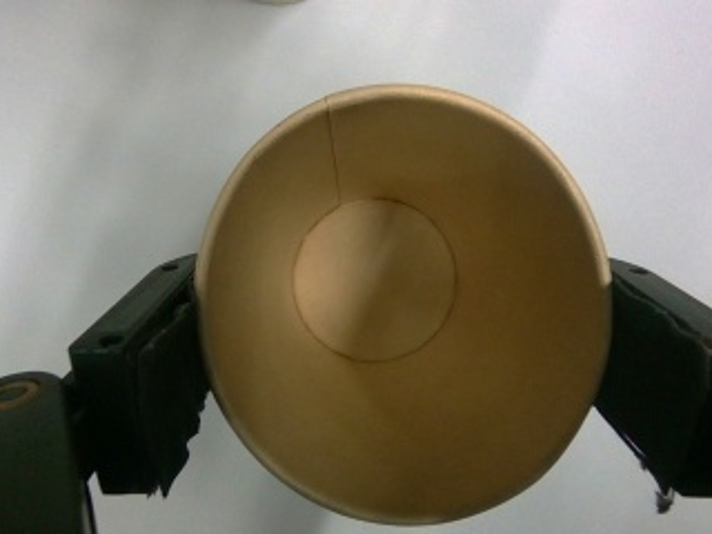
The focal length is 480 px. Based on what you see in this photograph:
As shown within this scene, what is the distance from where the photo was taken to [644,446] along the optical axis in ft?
0.254

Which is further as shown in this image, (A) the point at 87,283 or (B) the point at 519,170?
(A) the point at 87,283

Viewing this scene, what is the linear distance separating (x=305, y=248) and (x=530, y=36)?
0.104 meters

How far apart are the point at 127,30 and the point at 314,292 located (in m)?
0.107

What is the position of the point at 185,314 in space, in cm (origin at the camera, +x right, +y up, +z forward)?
(-2.8, -0.8, 7.9)

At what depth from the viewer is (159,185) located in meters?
0.161

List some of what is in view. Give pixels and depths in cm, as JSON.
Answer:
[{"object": "paper cup", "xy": [403, 301], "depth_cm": 15.7}]

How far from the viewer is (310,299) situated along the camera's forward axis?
0.158 metres

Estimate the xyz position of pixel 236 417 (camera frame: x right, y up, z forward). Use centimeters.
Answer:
(-2.0, -2.6, 8.2)

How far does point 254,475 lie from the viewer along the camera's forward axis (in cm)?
16.5

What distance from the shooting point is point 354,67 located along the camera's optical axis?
16.1 centimetres

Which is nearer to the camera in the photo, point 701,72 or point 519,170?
point 519,170

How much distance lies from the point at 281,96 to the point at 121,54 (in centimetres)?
5.5

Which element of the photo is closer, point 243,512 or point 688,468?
point 688,468

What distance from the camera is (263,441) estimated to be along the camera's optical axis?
0.084m

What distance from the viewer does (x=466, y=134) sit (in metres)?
0.089

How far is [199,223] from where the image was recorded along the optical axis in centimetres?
16.2
